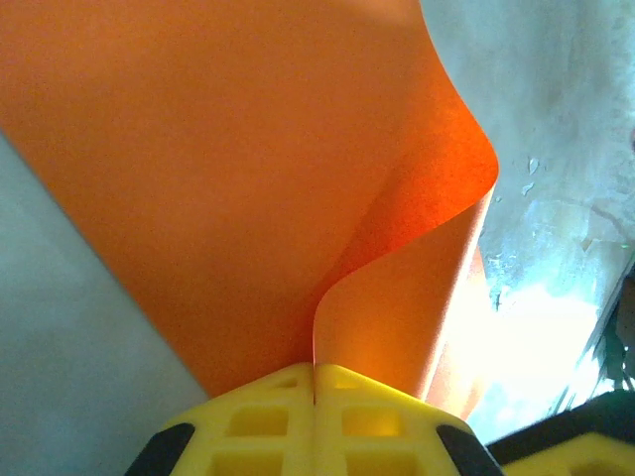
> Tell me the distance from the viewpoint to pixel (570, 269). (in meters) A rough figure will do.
I'd say 0.21 m.
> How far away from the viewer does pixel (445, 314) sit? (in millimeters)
It's 122 mm away.
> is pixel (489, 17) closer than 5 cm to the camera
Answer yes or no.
no
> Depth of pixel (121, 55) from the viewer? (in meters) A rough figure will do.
I'd estimate 0.06 m.
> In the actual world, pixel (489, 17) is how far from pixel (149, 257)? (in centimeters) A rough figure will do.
About 13 cm, straight-line.
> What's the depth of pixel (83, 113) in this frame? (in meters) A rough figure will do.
Its depth is about 0.06 m.
